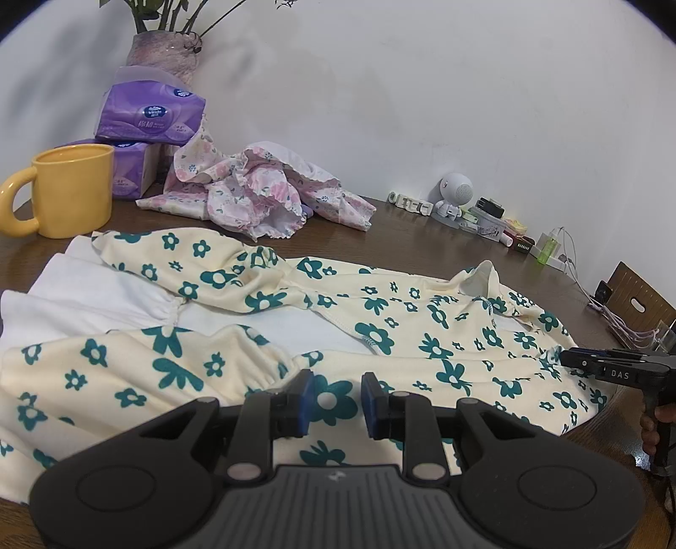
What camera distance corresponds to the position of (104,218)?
249 mm

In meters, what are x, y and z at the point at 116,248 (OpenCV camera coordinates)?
(-0.149, -0.039, 0.172)

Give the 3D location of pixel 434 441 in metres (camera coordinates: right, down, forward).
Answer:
(0.025, 0.035, 0.073)

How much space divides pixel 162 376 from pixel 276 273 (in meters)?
0.126

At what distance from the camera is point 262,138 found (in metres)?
0.542

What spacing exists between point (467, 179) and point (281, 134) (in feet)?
1.475

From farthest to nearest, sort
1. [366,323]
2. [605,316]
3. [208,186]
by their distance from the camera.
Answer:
[605,316]
[208,186]
[366,323]

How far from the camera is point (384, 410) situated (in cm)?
10.4

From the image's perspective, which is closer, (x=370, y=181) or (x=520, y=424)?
(x=520, y=424)

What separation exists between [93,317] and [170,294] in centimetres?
5.5

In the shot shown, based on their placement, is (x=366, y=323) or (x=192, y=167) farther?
(x=192, y=167)

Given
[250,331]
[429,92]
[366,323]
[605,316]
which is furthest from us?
[605,316]

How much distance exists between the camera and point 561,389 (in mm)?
240

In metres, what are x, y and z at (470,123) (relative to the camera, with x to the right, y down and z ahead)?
(0.336, -0.465, 0.650)

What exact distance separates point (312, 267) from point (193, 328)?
5.52 inches

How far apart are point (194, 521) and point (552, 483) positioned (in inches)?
2.81

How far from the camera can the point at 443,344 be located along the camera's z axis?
25.3 cm

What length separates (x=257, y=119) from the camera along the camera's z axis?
1.687 feet

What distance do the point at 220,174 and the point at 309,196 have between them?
12.6 centimetres

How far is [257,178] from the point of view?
1.062 ft

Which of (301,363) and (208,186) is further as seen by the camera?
(208,186)

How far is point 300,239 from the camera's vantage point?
1.170 ft

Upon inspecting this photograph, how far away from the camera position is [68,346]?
104mm
